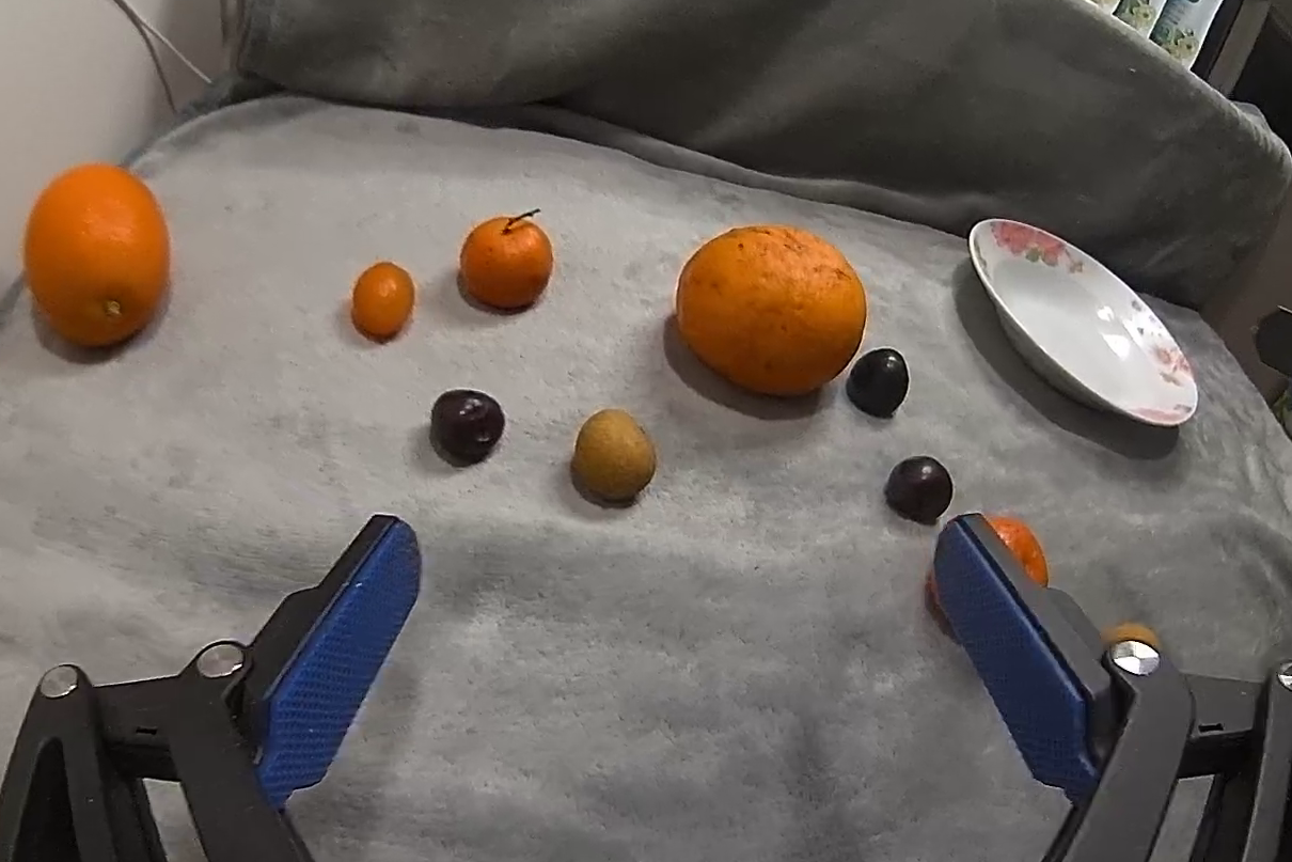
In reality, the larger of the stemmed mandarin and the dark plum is the stemmed mandarin.
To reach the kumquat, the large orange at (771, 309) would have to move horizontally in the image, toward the left.
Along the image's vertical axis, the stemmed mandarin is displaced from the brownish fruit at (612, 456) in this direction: up.
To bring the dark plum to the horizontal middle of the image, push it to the left.
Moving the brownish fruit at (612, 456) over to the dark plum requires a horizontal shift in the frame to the right.
